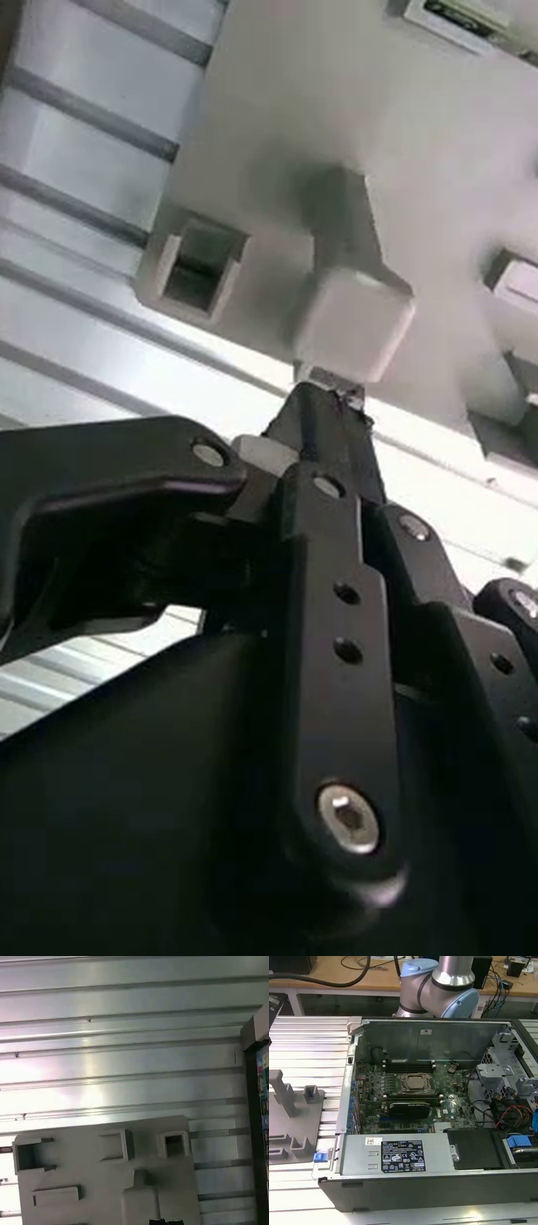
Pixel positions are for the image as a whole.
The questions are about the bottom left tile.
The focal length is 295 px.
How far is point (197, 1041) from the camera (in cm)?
37.8
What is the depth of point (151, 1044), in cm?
37.7
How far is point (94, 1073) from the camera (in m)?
0.37
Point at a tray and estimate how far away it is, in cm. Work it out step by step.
Location: (97, 1183)
Edges: (21, 1207), (195, 1183)
Span in pixels = sqrt((195 - 21)^2 + (1207 - 1183)^2) = 176 px
True span: about 21.6 cm
Depth = focal length * true span / span in pixels = 295 * 21.6 / 176 = 36.2 cm
